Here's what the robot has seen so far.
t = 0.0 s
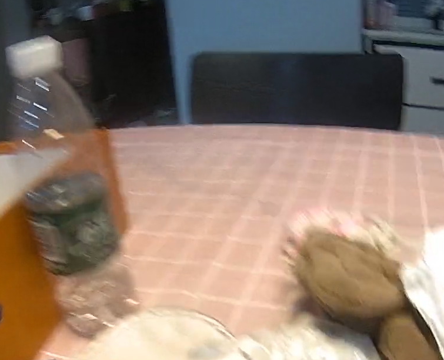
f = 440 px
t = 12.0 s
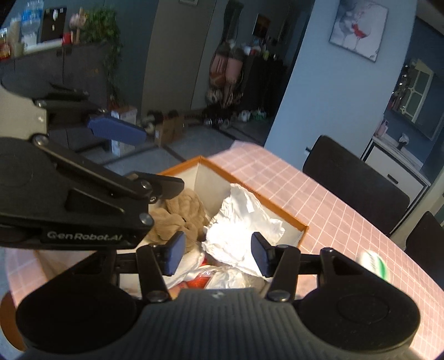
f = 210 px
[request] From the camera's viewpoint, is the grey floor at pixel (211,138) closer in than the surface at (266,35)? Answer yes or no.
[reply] Yes.
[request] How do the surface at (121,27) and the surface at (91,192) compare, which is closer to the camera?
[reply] Of the surface at (121,27) and the surface at (91,192), the one in front from the camera's view is the surface at (91,192).
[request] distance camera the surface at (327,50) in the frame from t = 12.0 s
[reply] The camera sees the surface at (327,50) in the frame from t = 12.0 s at a depth of 135.0 centimetres.
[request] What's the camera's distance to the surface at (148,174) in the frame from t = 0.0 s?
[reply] The range from the camera to the surface at (148,174) in the frame from t = 0.0 s is 64.1 centimetres.
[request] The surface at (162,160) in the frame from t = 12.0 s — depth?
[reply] In camera coordinates, the surface at (162,160) in the frame from t = 12.0 s has a depth of 176.9 centimetres.
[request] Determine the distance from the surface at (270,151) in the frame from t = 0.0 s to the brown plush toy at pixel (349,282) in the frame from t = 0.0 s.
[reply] The distance from the surface at (270,151) in the frame from t = 0.0 s to the brown plush toy at pixel (349,282) in the frame from t = 0.0 s is 43.1 centimetres.
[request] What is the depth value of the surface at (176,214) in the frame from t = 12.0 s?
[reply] Relative to the camera, the surface at (176,214) in the frame from t = 12.0 s sits at a depth of 28.3 centimetres.
